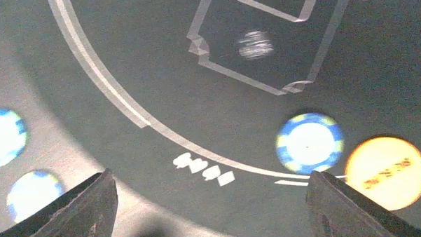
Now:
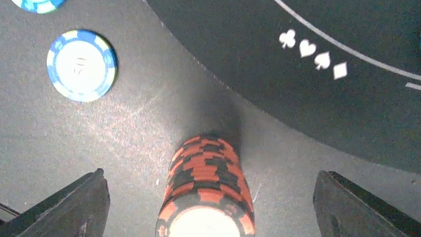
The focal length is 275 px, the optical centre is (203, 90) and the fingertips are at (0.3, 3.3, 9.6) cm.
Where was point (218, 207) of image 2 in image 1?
out of view
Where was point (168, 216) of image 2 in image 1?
out of view
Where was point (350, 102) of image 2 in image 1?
[240, 200]
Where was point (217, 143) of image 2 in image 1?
out of view
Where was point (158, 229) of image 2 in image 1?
out of view
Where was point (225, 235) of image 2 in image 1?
out of view
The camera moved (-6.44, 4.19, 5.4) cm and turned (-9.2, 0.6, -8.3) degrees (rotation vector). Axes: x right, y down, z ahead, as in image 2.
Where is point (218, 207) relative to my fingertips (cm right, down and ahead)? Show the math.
Match in image 1: out of view, so can't triangulate
Depth by eye ≈ 10.5 cm
Right of the camera = (x - centre x) · depth / focal length = (218 - 203) · 10.5 / 275 = 0.6 cm
Down from the camera = (y - centre y) · depth / focal length = (207 - 90) · 10.5 / 275 = 4.5 cm
Offset = (right, down, depth) - fingertips = (0.6, 4.5, 10.5) - (0.3, 3.3, 9.6) = (0.3, 1.2, 0.9) cm
Is that point where the fingertips would close? maybe
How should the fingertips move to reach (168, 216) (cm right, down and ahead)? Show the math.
Match in image 1: out of view, so can't triangulate
Depth by eye ≈ 10.8 cm
Right of the camera = (x - centre x) · depth / focal length = (168 - 203) · 10.8 / 275 = -1.4 cm
Down from the camera = (y - centre y) · depth / focal length = (216 - 90) · 10.8 / 275 = 4.9 cm
Offset = (right, down, depth) - fingertips = (-1.4, 4.9, 10.8) - (0.3, 3.3, 9.6) = (-1.7, 1.6, 1.2) cm
Is that point where the fingertips would close? no
